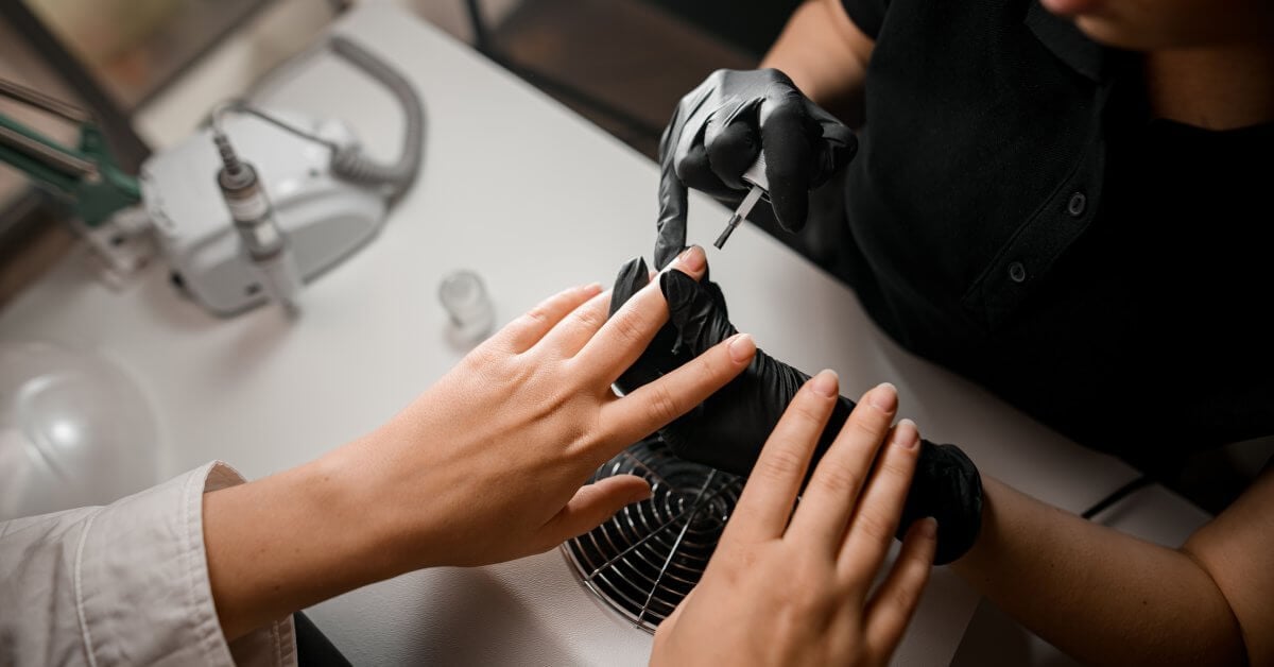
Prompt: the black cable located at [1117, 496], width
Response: 6 millimetres.

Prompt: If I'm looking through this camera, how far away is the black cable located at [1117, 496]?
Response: 523 millimetres.

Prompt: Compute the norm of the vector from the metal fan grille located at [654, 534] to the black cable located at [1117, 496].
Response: 253 millimetres.

